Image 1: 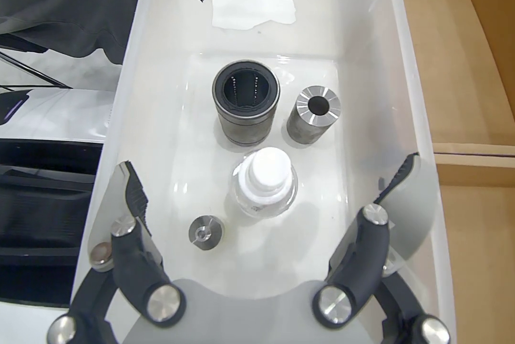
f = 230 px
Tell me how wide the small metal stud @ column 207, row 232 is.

Maybe 2.5cm.

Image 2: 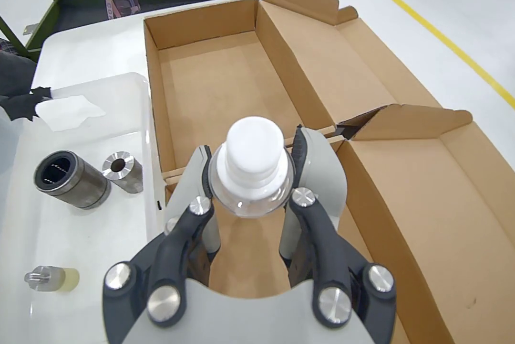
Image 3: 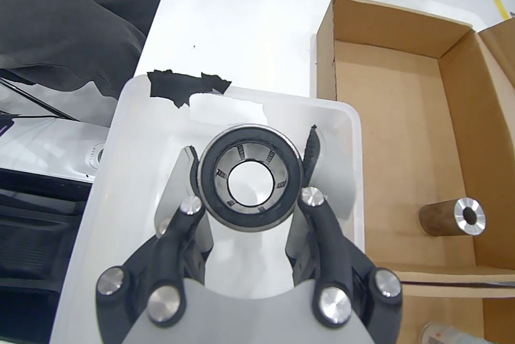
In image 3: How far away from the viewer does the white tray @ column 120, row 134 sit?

16.9cm or so.

